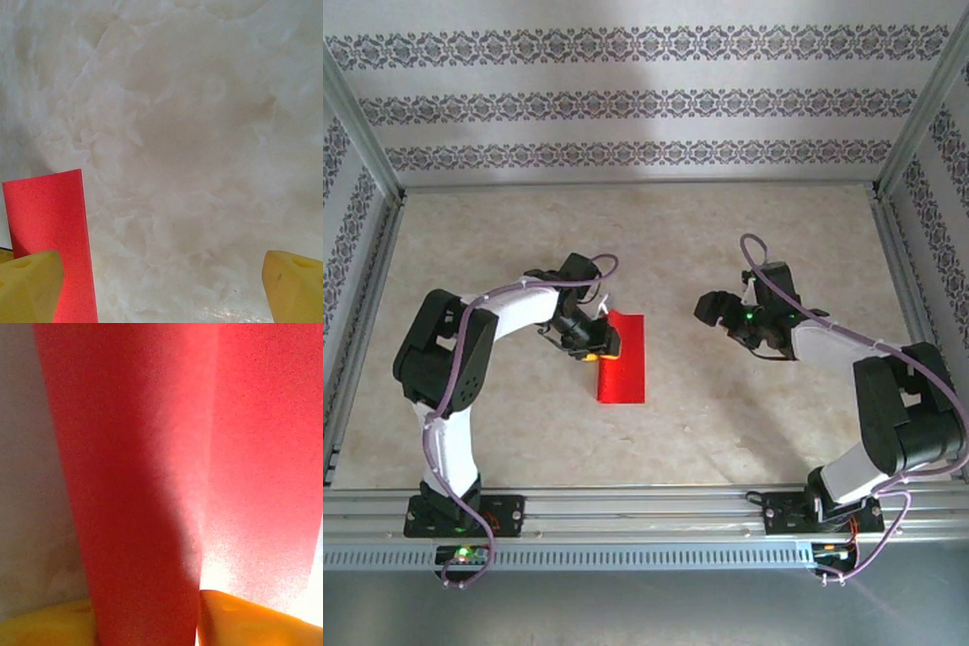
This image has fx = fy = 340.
> Give the horizontal offset in the image from the fingertips to the doubled paper at x=141, y=447.
0.3 centimeters left, more or less.
> up or down, gripper frame, gripper line to the doubled paper at x=141, y=447, how far
5.1 centimeters up in the wrist view.
